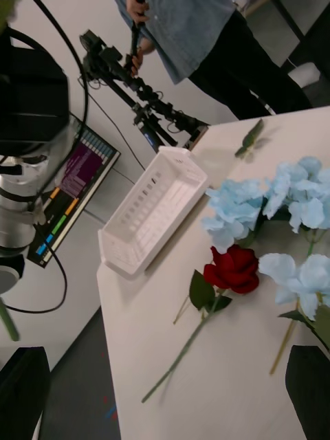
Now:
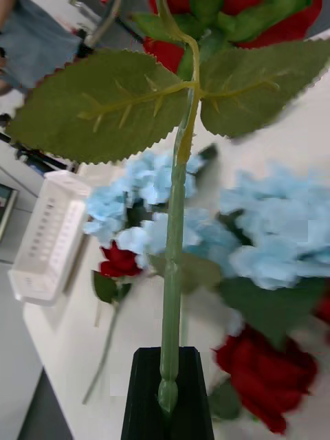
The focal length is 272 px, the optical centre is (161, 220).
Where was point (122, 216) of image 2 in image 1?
[251, 224]
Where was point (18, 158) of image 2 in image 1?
[136, 124]
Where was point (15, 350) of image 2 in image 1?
[74, 293]
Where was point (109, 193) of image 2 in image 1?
[241, 192]
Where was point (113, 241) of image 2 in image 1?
[229, 247]
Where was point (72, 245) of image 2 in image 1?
[169, 229]
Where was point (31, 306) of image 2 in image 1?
[108, 270]
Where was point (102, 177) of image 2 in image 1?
[219, 166]
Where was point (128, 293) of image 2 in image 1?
[224, 308]
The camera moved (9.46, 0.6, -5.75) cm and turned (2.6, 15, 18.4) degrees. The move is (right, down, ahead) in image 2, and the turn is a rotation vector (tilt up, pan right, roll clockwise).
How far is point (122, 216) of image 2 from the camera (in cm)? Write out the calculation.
Same point in image 1: (251, 224)
Lens distortion: small
With the camera's turn undone = (251, 224) rotated by (-2.6, -15, -18.4) degrees = (177, 220)
Shift in x = 177 - 122 = 55 px
Pixels from centre = 177 - 161 = 16 px
Depth = (focal length · move right - pixels from centre · move ahead) / shift = (272 · 9.46 - 16 · (-5.75)) / 55 = (2573.12 - (-92)) / 55 = 2665.12 / 55 = 48.5 cm
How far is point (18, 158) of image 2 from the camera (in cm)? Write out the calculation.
Same point in image 1: (136, 124)
Lens distortion: small
With the camera's turn undone = (136, 124) rotated by (-2.6, -15, -18.4) degrees = (33, 156)
Shift in x = 33 - 18 = 15 px
Pixels from centre = 33 - 161 = -128 px
Depth = (focal length · move right - pixels from centre · move ahead) / shift = (272 · 9.46 - (-128) · (-5.75)) / 15 = (2573.12 - 736) / 15 = 1837.12 / 15 = 122.5 cm
